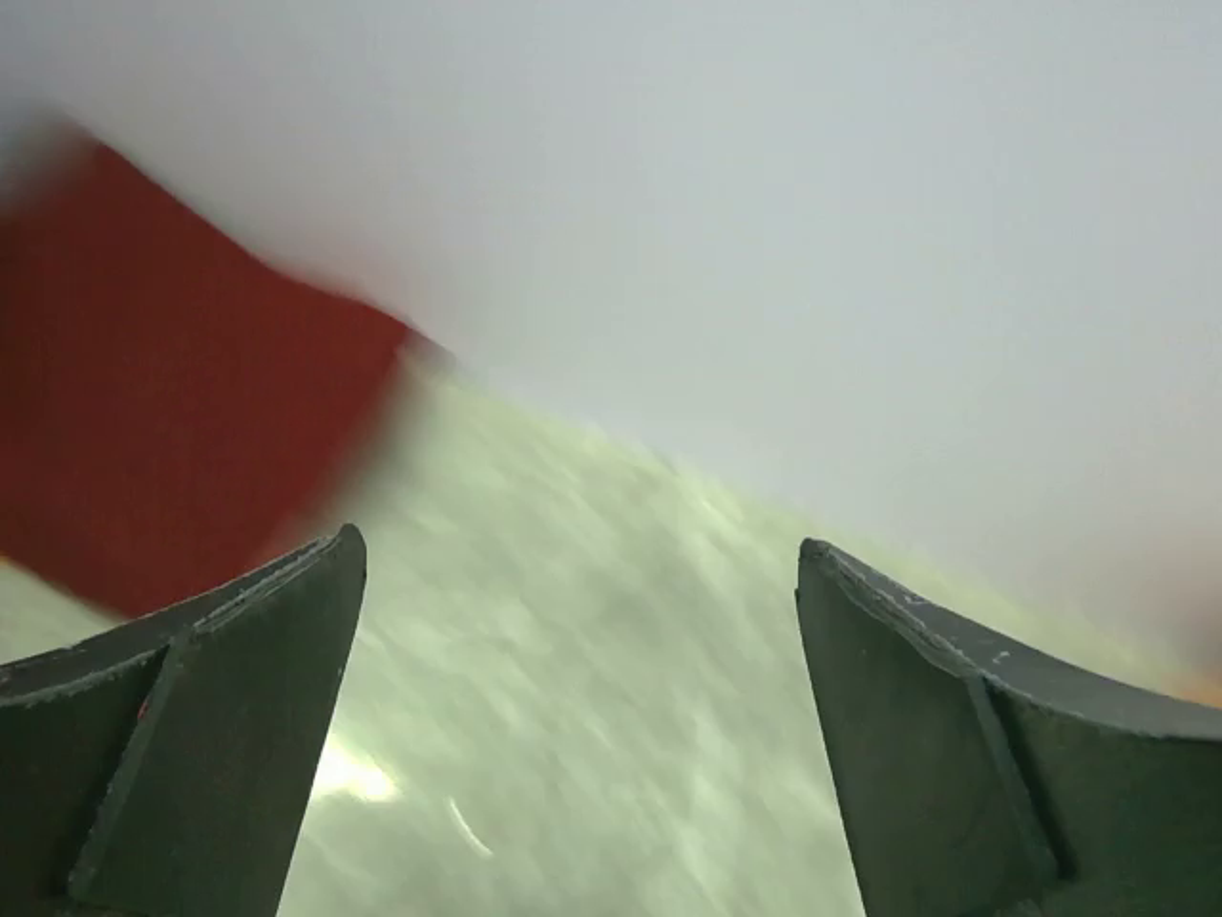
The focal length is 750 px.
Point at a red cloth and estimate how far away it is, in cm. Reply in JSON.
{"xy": [188, 390], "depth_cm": 43.5}
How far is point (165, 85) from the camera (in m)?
0.382
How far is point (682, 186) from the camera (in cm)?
35.0
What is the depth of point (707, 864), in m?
0.446
